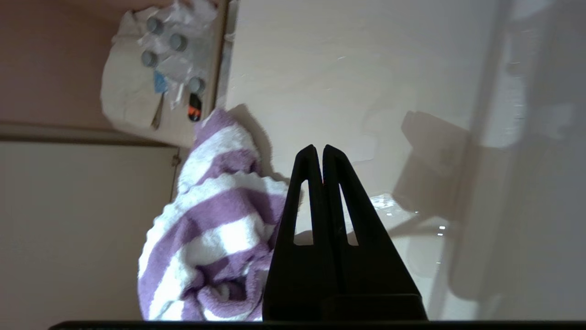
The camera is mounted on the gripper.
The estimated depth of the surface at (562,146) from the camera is 18.5 centimetres.
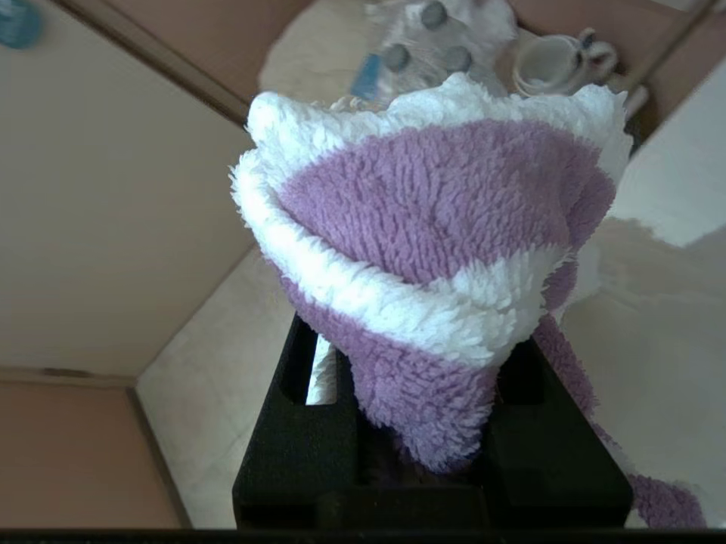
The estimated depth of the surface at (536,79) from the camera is 70.0 centimetres.
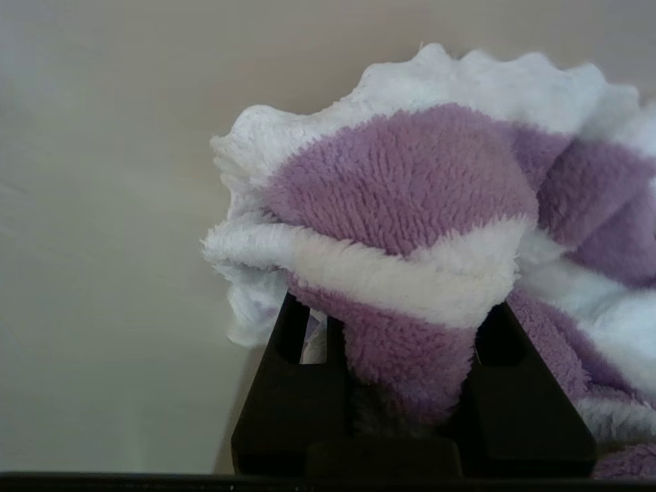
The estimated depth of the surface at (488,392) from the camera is 7.7 centimetres.
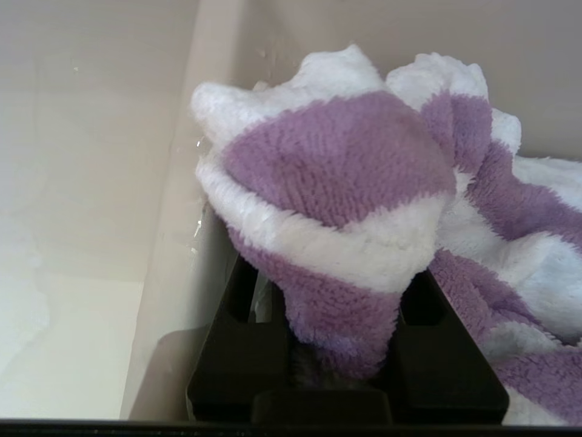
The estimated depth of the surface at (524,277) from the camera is 15.1 centimetres.
